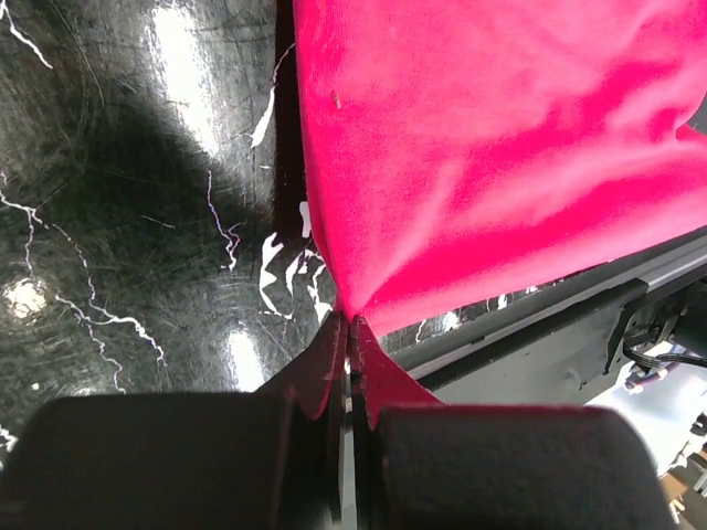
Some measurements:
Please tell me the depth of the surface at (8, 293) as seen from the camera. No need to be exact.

12 centimeters

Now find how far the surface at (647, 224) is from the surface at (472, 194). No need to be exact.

10 centimeters

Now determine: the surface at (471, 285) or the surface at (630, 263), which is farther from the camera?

the surface at (630, 263)

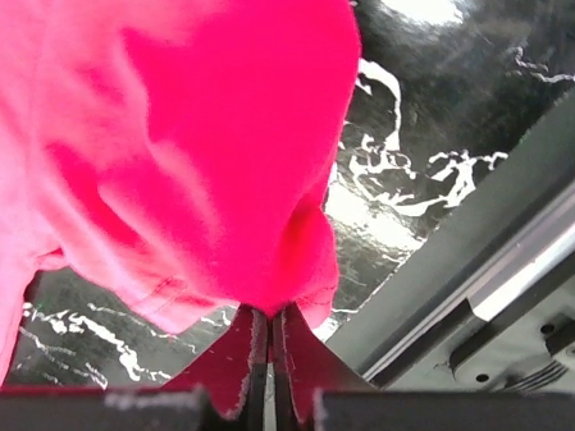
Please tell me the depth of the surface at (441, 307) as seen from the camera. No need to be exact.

25 centimeters

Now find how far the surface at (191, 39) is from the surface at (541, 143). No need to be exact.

14 centimeters

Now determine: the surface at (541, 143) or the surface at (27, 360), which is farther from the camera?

the surface at (27, 360)

